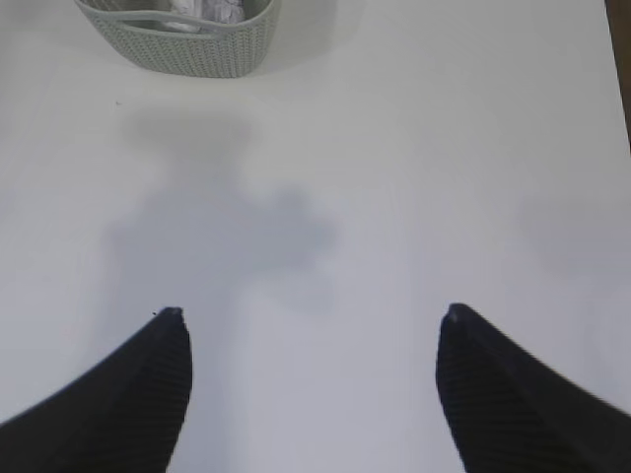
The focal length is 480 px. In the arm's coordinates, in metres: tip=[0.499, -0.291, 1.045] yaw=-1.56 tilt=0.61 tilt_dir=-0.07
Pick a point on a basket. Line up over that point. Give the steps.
Basket: at (227, 51)
Where the gripper would land: (289, 310)
Error right in the picture ≈ -0.048 m
Error up in the picture ≈ 0.197 m
Picture right, in the arm's axes = (cos(yaw), sin(yaw)) = (cos(-1.56), sin(-1.56)) = (0.011, -1.000)
Picture up, in the arm's axes = (-sin(yaw), cos(yaw)) = (1.000, 0.011)
Move = error right · picture right + error up · picture up = -0.048 · (0.011, -1.000) + 0.197 · (1.000, 0.011) = (0.196, 0.050) m
Goal = tip + move = (0.499, -0.291) + (0.196, 0.050) = (0.695, -0.241) m
Length of the move = √(0.196² + 0.050²) = 0.202 m
Lined up before moving (within 0.02 m)? 0.202 ≥ 0.02, so no
